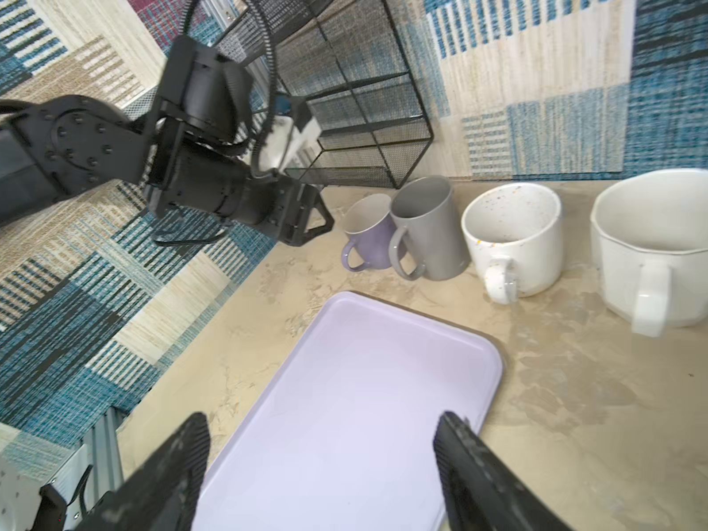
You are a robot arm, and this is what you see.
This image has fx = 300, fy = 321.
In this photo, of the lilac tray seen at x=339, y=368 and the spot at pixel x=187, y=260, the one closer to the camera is the lilac tray seen at x=339, y=368.
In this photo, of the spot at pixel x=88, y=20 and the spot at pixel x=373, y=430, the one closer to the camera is the spot at pixel x=373, y=430.
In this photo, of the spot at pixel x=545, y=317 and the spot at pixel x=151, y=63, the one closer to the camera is the spot at pixel x=545, y=317.
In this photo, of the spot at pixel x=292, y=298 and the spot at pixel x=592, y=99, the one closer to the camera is the spot at pixel x=592, y=99.
